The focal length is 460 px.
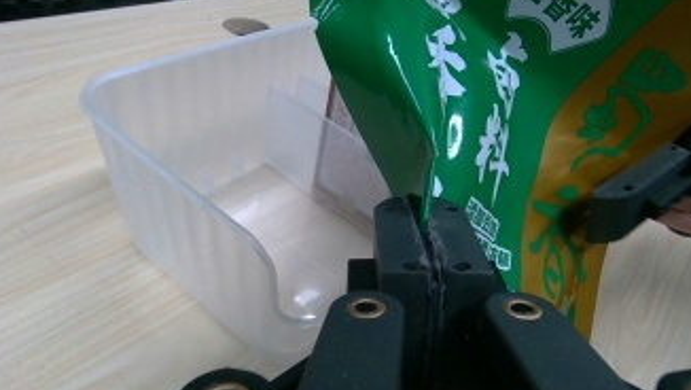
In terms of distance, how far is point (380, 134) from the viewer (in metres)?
0.121

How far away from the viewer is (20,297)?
0.735ft

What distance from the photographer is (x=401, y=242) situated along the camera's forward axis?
0.294ft

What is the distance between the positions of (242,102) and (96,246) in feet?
0.381

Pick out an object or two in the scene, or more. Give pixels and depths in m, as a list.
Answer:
- green snack bag (520, 92): 0.147 m

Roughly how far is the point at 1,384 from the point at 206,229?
10.9 centimetres

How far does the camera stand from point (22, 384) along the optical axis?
0.643 ft

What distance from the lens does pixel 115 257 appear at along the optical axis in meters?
0.250

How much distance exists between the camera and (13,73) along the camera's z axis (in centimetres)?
36.0

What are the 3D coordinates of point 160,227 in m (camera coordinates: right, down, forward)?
(-0.085, 0.015, 0.217)

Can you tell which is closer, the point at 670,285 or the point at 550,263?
the point at 550,263

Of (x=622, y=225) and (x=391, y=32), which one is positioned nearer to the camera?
(x=391, y=32)

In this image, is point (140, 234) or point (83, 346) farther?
point (140, 234)

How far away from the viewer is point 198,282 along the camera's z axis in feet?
0.721

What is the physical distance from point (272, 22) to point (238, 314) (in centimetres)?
40.3

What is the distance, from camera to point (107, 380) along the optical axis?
7.99 inches

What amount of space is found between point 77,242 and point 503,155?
0.737 ft

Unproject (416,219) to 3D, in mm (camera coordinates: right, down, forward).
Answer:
(16, 6, 104)
